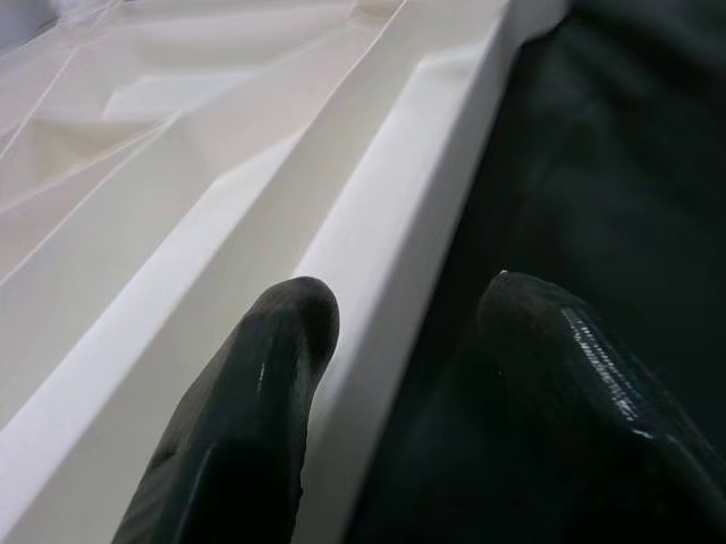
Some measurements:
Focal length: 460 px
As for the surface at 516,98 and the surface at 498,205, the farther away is the surface at 516,98.
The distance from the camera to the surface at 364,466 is 10.6 centimetres.
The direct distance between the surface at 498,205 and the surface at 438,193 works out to 2.4 centimetres.
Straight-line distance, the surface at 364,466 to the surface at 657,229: 10.5 centimetres.
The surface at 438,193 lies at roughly 14.7 centimetres from the camera.
